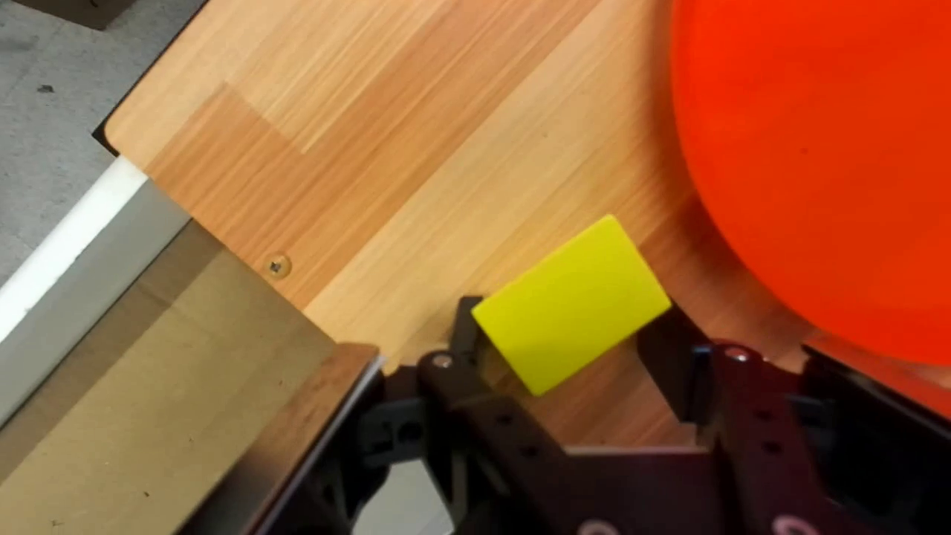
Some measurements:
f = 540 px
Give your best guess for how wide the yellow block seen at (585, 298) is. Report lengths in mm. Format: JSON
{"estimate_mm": 31}
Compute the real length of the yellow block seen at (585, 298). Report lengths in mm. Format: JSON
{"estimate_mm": 46}
